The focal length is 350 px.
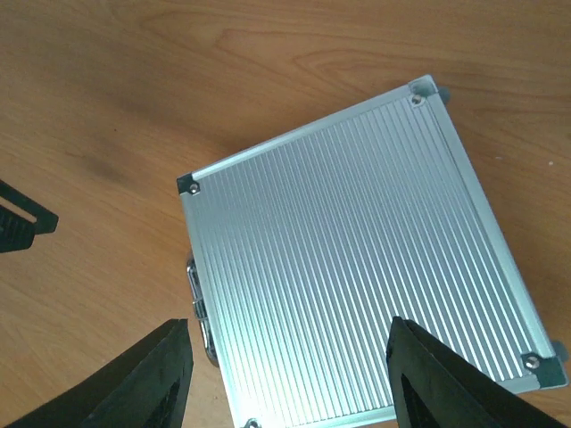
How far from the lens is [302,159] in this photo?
253 millimetres

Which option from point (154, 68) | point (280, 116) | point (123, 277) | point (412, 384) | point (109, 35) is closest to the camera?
point (412, 384)

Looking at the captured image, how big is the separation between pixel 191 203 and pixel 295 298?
110 mm

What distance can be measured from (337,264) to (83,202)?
30.0 centimetres

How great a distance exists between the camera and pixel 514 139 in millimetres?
272

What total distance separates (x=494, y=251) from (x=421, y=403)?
0.165 meters

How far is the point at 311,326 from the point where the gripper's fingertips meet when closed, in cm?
14.5

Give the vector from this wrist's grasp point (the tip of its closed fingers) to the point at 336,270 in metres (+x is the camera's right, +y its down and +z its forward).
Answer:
(0.033, 0.004, 0.138)

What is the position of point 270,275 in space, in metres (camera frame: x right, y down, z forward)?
(-0.011, 0.043, 0.247)

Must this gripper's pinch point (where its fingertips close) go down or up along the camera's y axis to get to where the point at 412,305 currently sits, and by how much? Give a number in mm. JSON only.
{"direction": "down", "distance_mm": 24}

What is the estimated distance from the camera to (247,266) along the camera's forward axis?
25.3 cm

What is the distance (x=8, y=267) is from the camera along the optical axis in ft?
1.304

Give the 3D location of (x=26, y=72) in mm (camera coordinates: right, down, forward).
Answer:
(-328, -178, 436)

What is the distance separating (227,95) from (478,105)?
0.751ft

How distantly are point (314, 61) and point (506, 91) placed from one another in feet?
0.542

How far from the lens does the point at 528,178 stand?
0.869ft

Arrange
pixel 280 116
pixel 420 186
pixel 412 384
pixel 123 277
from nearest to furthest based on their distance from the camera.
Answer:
pixel 412 384 < pixel 420 186 < pixel 280 116 < pixel 123 277

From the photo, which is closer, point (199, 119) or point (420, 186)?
point (420, 186)

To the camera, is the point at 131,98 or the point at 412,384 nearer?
the point at 412,384

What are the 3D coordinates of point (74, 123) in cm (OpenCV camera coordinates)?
(-24.6, -10.4, 40.2)

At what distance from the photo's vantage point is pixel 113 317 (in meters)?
0.349

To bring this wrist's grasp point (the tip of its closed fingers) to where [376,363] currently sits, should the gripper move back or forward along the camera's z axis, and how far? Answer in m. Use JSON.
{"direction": "forward", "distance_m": 0.123}

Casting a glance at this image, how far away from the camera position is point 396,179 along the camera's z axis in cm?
23.1

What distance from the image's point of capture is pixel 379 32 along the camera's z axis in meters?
0.315

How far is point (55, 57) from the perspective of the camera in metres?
0.426

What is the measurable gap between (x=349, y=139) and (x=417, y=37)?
13.9 cm

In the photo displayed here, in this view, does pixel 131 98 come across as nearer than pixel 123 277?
No
